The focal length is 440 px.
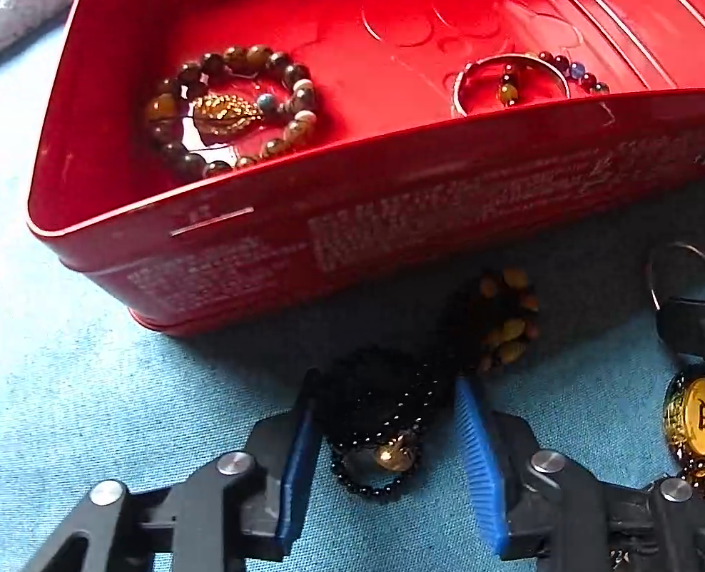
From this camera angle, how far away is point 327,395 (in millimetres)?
123

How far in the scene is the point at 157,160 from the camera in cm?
14.9

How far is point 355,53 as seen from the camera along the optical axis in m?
0.175

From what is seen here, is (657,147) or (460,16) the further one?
(460,16)

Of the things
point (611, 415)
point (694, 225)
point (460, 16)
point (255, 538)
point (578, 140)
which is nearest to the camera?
point (255, 538)

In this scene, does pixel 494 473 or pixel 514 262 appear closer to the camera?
pixel 494 473

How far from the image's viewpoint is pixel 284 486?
7.8cm

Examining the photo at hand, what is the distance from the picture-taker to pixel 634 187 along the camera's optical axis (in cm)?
12.8

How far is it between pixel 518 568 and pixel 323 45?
8.52 inches

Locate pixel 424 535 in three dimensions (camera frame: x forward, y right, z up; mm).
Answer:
(109, 19, -71)

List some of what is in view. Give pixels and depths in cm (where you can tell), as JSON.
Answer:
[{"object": "black bead necklace", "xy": [382, 410]}, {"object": "red tin", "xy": [262, 238], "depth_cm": 9.3}, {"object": "brown bead bracelet", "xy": [229, 110]}, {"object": "silver ring", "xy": [511, 85]}]

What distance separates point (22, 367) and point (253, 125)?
0.428 feet

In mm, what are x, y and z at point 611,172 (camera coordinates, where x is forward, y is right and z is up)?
(113, 78, 34)

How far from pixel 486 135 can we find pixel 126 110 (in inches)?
5.46

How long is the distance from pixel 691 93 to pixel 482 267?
86 mm

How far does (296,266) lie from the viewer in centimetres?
10.9

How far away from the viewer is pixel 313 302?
0.135m

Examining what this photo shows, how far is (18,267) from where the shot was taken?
0.470 feet
